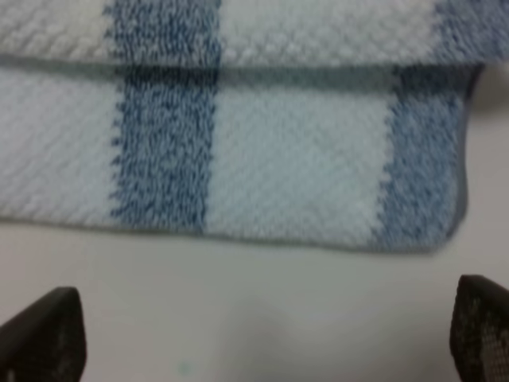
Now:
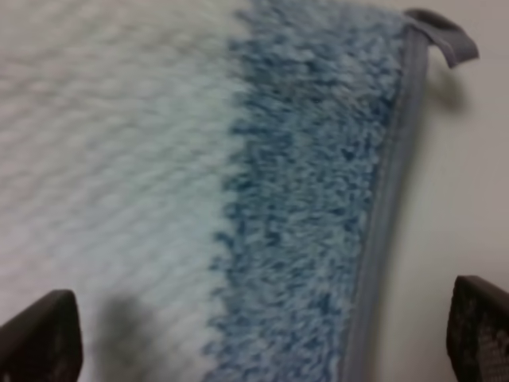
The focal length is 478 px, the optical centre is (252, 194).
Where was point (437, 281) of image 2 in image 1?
[496, 117]
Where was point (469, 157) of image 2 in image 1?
out of view
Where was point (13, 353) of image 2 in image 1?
on the gripper
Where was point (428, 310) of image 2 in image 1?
[489, 136]
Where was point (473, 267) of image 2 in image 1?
out of view
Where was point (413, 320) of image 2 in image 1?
[479, 141]
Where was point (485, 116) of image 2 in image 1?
out of view
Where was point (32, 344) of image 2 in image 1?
on the gripper
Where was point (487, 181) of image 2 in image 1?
out of view
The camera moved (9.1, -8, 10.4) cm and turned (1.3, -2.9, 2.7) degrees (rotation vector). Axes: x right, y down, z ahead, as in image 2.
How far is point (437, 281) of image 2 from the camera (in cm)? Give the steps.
In image 1: (496, 117)
Lens distortion: small
With the camera's turn undone = (496, 117) rotated by (-1.3, 2.9, -2.7) degrees = (523, 114)
Disparity in y = 114 - 281 = -167 px
Pixels from centre = 114 - 194 = -80 px
Depth = (focal length · move down - pixels from centre · move ahead) / disparity = (478 · (-8) - (-80) · 10.4) / (-167) = (-3824 - (-832)) / (-167) = -2992 / (-167) = 17.9 cm
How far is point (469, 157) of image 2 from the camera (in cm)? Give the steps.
In image 1: out of view, so can't triangulate
Depth ≈ 17.8 cm
